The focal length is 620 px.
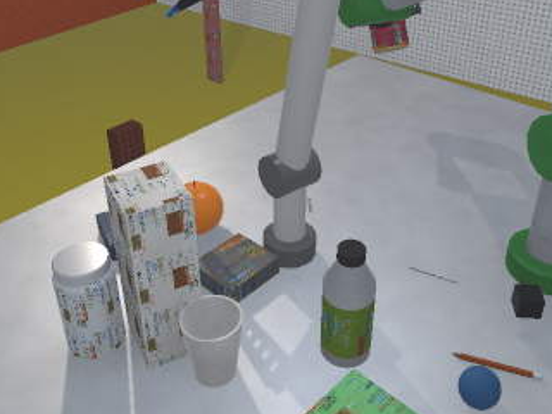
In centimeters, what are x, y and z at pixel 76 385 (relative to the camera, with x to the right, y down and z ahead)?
(-21.1, 18.7, 69.2)

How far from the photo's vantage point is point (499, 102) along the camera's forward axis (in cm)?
124.3

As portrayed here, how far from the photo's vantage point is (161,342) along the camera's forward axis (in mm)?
692

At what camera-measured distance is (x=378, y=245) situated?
87.5 centimetres

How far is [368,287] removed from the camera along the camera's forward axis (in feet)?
2.14

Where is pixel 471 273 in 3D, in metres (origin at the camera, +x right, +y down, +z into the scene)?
(0.259, 0.086, 0.826)

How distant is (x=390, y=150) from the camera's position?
1088 mm

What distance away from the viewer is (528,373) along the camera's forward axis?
2.250 feet

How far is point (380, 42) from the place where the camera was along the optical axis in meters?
1.09

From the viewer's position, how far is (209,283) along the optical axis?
797 millimetres

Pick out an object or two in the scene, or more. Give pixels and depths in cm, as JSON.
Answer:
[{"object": "cube", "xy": [528, 301], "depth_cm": 74.3}, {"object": "cup", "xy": [211, 325], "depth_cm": 70.2}]
